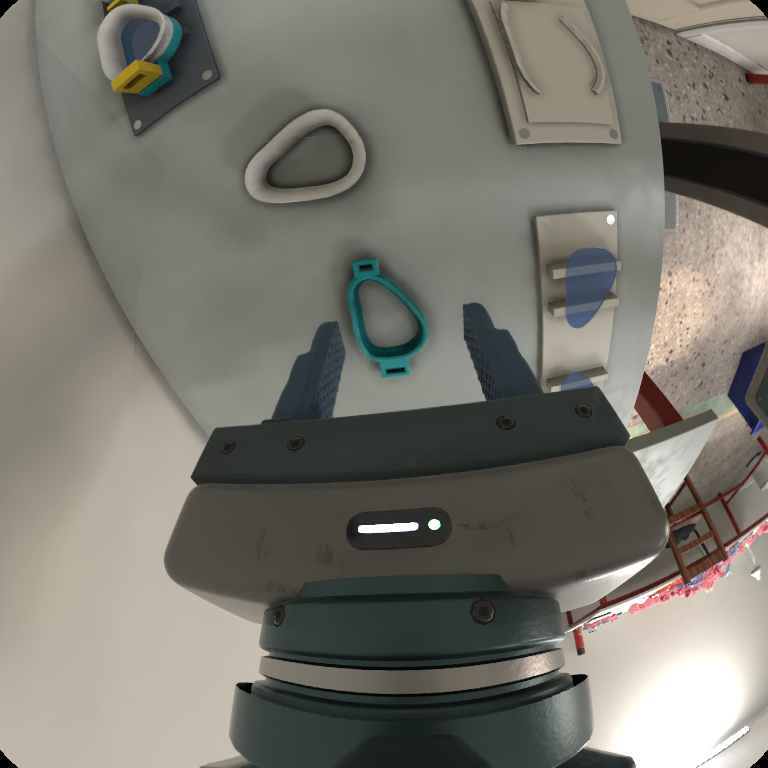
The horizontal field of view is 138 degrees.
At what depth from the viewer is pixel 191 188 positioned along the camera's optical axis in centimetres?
14.3

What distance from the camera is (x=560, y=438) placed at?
6.3 cm

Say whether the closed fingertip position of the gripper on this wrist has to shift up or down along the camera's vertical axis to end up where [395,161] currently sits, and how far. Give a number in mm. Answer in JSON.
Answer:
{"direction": "up", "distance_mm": 89}

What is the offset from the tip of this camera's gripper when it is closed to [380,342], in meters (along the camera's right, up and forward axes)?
(-0.012, -0.001, 0.050)

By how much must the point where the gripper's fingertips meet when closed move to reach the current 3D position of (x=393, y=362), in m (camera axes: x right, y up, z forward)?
(-0.003, -0.014, 0.048)

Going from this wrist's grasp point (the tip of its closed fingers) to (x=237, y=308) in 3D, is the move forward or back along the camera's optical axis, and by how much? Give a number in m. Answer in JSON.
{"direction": "forward", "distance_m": 0.034}

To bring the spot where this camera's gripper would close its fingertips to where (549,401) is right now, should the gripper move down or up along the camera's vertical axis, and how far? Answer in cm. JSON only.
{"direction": "down", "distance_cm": 3.3}

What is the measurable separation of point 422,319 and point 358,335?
0.04 meters

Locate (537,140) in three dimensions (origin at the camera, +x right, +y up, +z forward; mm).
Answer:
(81, 128, 120)

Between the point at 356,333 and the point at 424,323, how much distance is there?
0.04 metres

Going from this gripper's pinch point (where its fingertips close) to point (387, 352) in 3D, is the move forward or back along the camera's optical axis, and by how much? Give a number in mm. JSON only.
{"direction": "forward", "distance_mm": 52}

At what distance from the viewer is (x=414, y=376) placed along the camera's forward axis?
0.746 feet

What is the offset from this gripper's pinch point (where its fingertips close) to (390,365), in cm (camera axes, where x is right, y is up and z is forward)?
(-0.5, -1.6, 4.9)

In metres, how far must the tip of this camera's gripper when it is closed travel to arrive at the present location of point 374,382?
0.08

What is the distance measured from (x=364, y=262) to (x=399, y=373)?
7.9 centimetres

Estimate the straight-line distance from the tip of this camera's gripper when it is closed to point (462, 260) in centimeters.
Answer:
5.9

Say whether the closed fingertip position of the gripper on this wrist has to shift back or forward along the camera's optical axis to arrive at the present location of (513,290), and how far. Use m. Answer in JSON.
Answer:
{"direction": "forward", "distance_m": 0.023}

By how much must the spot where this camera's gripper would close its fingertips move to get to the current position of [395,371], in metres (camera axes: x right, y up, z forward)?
(-0.001, -0.020, 0.055)

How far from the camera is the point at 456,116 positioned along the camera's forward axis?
12.3 centimetres

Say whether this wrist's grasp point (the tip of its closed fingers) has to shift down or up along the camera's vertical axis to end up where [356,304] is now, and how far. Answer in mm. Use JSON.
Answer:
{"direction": "up", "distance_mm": 21}
